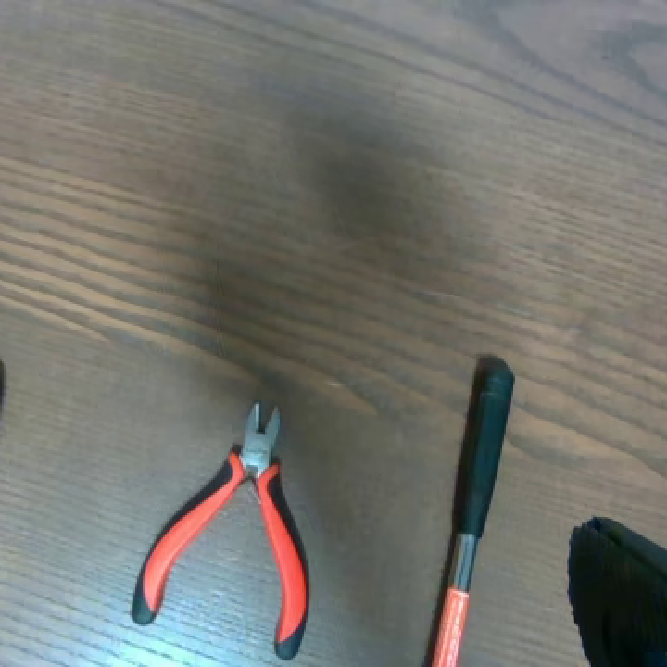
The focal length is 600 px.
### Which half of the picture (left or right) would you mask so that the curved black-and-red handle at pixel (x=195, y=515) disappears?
left

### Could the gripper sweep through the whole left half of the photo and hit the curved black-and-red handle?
yes

